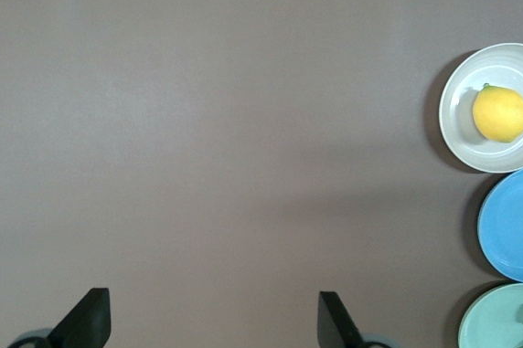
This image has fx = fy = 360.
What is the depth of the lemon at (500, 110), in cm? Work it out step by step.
Physical size ≈ 7.5 cm
Opposite edges: (493, 140), (506, 89)
Size in the image = sqrt((506 - 493)^2 + (140 - 89)^2) = 53 px
Distance = focal length * physical size / size in the image = 360 * 7.5 / 53 = 50.9 cm
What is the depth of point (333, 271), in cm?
59.8
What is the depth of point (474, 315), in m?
0.597
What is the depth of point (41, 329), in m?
0.612
